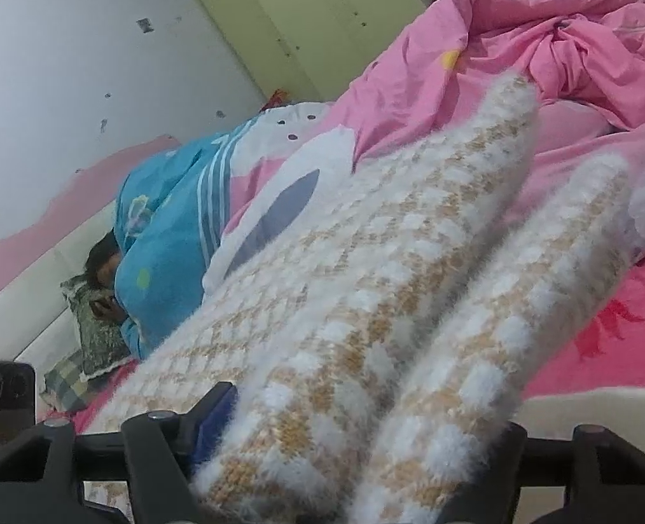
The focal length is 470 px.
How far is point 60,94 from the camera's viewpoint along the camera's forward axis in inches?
69.53

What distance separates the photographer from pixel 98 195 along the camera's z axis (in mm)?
1689

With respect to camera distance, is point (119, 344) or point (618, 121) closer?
point (618, 121)

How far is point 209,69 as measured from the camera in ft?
8.124

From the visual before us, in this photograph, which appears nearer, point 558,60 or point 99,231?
point 558,60

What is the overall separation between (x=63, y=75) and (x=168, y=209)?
135.6 cm

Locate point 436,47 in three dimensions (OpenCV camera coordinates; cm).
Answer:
(18.8, -36.2, 72.9)

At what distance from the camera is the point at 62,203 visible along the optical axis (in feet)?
5.211

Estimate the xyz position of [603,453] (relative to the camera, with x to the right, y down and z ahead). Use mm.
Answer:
(55, 36, 76)

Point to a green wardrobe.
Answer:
(299, 0)

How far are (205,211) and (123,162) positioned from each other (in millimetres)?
1100

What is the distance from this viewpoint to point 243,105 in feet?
8.573

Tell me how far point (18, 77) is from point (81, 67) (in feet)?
1.063

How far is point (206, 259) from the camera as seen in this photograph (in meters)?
0.930

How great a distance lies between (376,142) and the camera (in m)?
0.684

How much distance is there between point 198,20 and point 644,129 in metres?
2.556

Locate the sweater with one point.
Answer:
[375, 300]

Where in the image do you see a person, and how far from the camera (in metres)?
(101, 269), 1.340 metres

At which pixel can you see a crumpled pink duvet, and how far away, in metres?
[566,40], 0.683 metres

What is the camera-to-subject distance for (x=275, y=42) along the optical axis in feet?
8.079
